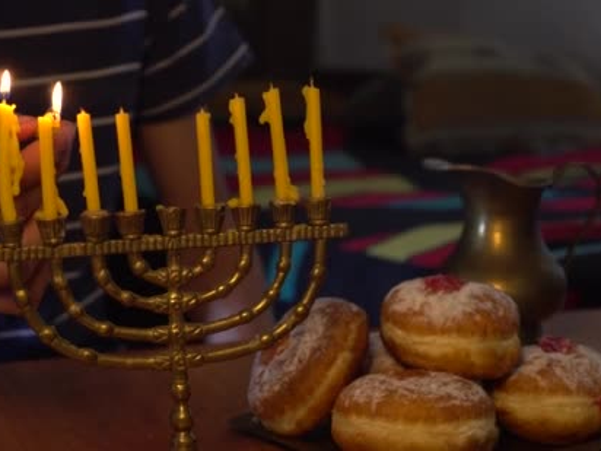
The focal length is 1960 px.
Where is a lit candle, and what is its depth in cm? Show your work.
Position in the image: (8, 152)
Edge pixels: (5, 70), (9, 222)
Apparent size = sqrt((9 - 5)**2 + (222 - 70)**2) = 152 px
True size ~ 9.1 cm
Depth = focal length * true size / apparent size = 1960 * 9.1 / 152 = 117.3 cm
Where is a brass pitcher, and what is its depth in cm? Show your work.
Position in the image: (512, 238)
Edge pixels: (480, 167), (540, 333)
Apparent size = sqrt((540 - 480)**2 + (333 - 167)**2) = 177 px
True size ~ 13.2 cm
Depth = focal length * true size / apparent size = 1960 * 13.2 / 177 = 146.2 cm
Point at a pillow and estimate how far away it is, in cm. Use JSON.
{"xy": [499, 99], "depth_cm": 385.1}
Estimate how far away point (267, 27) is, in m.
5.450
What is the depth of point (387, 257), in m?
2.466
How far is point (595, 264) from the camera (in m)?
2.386
